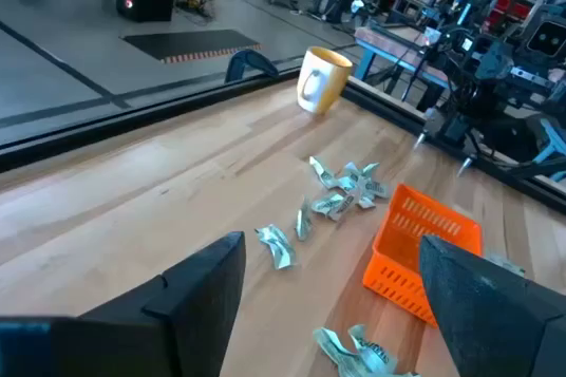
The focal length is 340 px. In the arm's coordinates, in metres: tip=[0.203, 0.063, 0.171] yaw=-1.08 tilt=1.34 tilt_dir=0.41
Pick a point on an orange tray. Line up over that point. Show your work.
Orange tray: at (417, 217)
Where the gripper would land: below the picture
Gap right in the picture: about 0.187 m
Gap up in the picture: about 0.267 m
Picture right, in the arm's axes = (cos(yaw), sin(yaw)) = (cos(-1.08), sin(-1.08)) = (0.471, -0.882)
Picture up, in the arm's axes = (-sin(yaw), cos(yaw)) = (0.882, 0.471)
Move = gap right * picture right + gap up * picture up = 0.187 * (0.471, -0.882) + 0.267 * (0.882, 0.471) = (0.324, -0.039) m
Goal = tip + move = (0.203, 0.063) + (0.324, -0.039) = (0.527, 0.024) m
Length of the move = sqrt(0.324^2 + (-0.039)^2) = 0.326 m
Already lined up (within 0.02 m)? 0.326 >= 0.02, so no
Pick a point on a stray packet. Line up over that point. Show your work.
Stray packet: at (272, 237)
Where the gripper would land: below the picture
Gap right in the picture: about 0.009 m
Gap up in the picture: about 0.193 m
Picture right, in the arm's axes = (cos(yaw), sin(yaw)) = (cos(-1.08), sin(-1.08)) = (0.471, -0.882)
Picture up, in the arm's axes = (-sin(yaw), cos(yaw)) = (0.882, 0.471)
Move = gap right * picture right + gap up * picture up = 0.009 * (0.471, -0.882) + 0.193 * (0.882, 0.471) = (0.174, 0.083) m
Goal = tip + move = (0.203, 0.063) + (0.174, 0.083) = (0.377, 0.146) m
Length of the move = sqrt(0.174^2 + 0.083^2) = 0.193 m
Already lined up (within 0.02 m)? 0.193 >= 0.02, so no
